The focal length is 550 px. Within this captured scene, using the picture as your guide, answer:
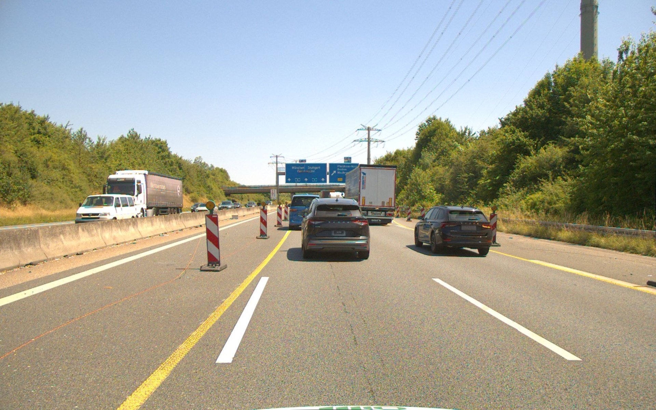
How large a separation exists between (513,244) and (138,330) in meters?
17.8

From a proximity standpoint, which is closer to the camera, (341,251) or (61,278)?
(61,278)

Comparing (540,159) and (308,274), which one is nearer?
(308,274)

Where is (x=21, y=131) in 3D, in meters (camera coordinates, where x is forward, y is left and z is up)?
(67.35, 38.06, 8.24)

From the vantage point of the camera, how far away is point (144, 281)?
412 inches

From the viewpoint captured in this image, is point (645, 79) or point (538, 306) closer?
point (538, 306)

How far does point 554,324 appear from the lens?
7.18 metres

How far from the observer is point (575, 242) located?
2381 centimetres

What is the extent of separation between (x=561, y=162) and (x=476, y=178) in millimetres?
15004

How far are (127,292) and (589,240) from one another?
19.5 metres

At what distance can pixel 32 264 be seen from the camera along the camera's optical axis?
12.7 metres

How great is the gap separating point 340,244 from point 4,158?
5378 centimetres

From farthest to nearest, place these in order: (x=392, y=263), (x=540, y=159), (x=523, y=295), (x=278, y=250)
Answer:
(x=540, y=159) > (x=278, y=250) > (x=392, y=263) > (x=523, y=295)

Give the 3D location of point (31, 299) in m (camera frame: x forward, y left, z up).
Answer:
(8.41, 4.59, -1.42)

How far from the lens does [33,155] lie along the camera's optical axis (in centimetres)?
6333

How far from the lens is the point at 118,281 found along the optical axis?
10.4 meters

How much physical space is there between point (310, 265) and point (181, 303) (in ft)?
17.3

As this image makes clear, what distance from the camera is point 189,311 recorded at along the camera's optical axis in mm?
7775

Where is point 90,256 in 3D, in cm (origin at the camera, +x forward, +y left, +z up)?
(1483, 652, -141)

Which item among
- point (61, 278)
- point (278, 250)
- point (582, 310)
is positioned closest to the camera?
point (582, 310)

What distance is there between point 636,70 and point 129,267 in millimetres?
25899

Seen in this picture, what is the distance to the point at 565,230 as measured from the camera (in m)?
25.3

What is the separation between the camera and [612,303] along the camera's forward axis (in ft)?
29.1
